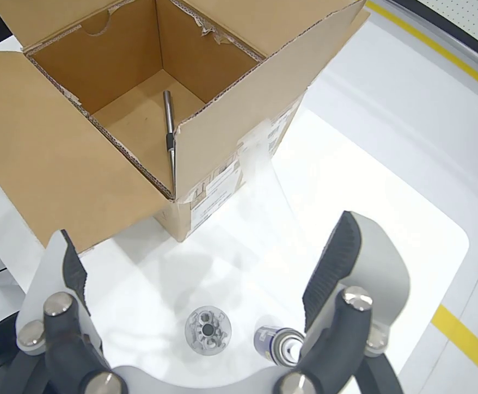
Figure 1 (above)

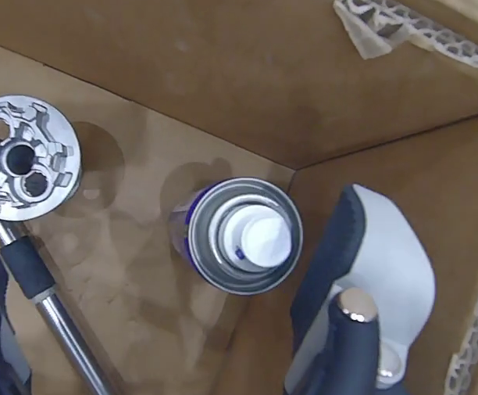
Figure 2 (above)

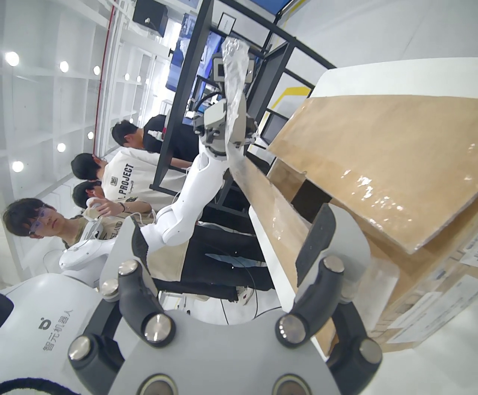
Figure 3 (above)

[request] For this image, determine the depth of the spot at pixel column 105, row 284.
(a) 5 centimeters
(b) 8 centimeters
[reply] (b) 8 centimeters
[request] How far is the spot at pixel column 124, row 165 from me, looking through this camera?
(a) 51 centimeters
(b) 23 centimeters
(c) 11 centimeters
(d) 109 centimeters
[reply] (d) 109 centimeters
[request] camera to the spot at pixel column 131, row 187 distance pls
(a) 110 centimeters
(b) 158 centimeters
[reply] (a) 110 centimeters
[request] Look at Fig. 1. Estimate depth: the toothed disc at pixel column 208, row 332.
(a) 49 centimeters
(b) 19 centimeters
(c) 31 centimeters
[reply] (c) 31 centimeters
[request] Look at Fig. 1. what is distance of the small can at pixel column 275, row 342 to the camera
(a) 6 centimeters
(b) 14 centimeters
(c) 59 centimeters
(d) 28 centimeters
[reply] (d) 28 centimeters
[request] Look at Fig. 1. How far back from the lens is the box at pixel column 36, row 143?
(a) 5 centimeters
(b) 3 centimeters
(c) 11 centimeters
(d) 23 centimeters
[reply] (d) 23 centimeters
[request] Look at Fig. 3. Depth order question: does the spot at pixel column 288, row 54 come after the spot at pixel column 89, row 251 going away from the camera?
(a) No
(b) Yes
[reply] (b) Yes
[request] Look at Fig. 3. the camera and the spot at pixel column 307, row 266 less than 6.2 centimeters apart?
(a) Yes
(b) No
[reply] (b) No
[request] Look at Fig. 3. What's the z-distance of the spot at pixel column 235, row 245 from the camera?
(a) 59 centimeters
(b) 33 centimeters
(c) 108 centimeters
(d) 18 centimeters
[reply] (c) 108 centimeters
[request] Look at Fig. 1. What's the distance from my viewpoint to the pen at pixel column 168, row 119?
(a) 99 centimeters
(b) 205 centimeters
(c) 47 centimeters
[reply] (c) 47 centimeters
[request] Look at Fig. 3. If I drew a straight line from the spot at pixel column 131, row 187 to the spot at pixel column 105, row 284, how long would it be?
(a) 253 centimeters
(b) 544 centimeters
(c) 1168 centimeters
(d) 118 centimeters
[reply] (d) 118 centimeters
